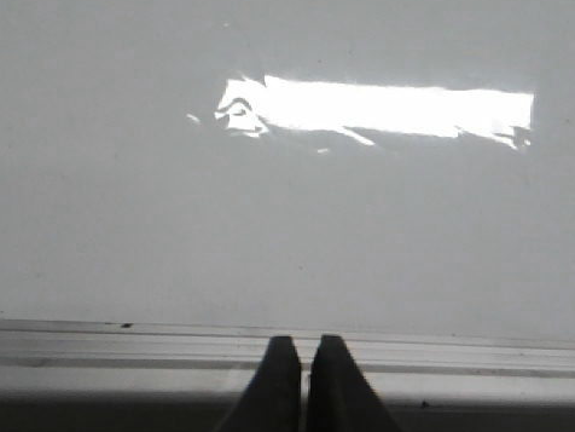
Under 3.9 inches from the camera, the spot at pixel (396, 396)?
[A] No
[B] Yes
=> A
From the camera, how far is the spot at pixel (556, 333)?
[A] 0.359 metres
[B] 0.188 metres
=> B
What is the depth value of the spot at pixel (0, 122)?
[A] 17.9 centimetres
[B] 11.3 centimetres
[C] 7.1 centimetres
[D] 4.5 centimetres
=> A
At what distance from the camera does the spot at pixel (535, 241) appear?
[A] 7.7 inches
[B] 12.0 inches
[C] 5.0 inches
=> A
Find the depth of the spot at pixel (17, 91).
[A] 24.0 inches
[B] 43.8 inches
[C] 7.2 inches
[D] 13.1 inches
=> C
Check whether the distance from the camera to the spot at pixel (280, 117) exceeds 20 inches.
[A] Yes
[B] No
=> B
